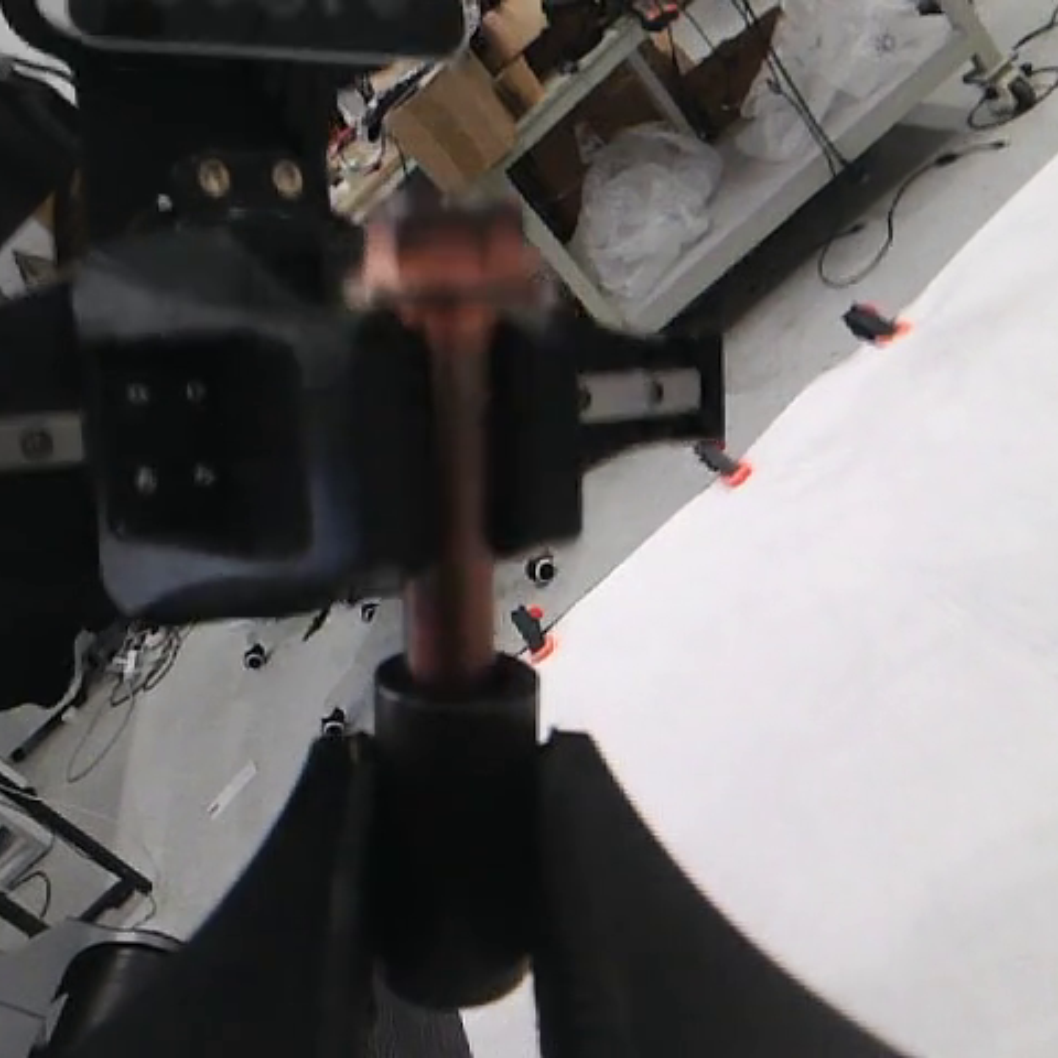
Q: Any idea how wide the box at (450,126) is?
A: Approximately 241 millimetres
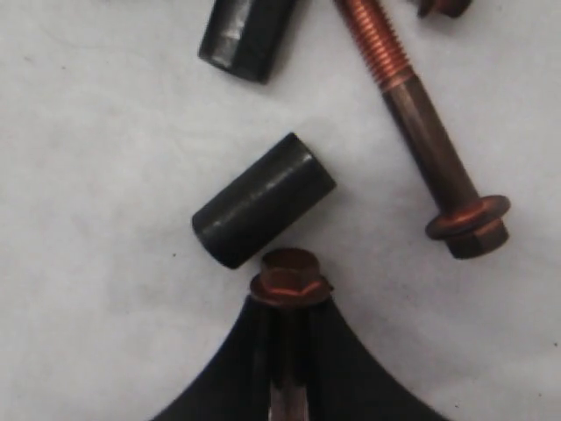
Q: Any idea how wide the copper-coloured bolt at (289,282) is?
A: Approximately 17 millimetres
